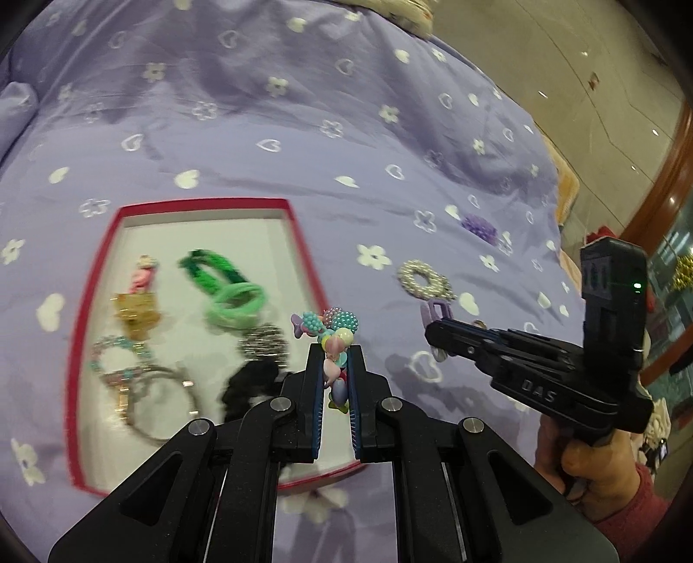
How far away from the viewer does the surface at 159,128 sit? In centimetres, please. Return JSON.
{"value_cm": 31.5}

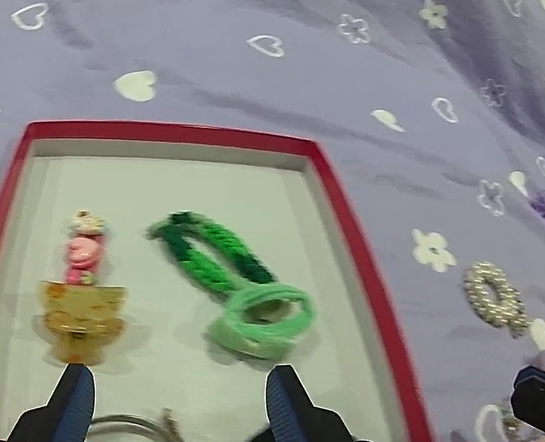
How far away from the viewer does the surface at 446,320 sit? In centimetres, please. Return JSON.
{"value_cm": 27.4}

